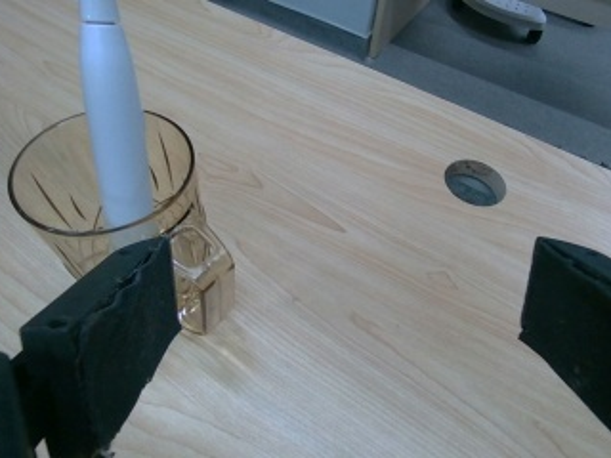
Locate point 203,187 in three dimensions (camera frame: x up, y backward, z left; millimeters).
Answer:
(30, -309, 75)

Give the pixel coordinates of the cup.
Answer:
(92, 205)

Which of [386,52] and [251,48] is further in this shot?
[386,52]

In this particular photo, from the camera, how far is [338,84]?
391 millimetres

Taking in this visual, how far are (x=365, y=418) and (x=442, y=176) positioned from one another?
0.196 metres

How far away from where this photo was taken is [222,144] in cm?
33.7

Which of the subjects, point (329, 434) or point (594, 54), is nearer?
point (329, 434)

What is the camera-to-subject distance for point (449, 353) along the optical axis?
9.67 inches

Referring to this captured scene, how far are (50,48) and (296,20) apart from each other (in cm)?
127.7

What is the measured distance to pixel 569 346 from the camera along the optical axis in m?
0.078

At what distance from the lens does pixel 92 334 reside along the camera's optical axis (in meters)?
0.061

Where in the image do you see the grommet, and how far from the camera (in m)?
(474, 180), 0.331 m

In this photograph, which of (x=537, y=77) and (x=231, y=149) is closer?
(x=231, y=149)

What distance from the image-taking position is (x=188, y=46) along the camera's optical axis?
1.353 ft

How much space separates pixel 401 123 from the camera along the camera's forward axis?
365 mm

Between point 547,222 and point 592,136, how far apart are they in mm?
1266

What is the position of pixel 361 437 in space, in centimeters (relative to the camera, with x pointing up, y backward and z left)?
(-11.0, -21.7, -3.0)

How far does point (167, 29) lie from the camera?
0.428 m

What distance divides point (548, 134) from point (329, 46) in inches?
31.83
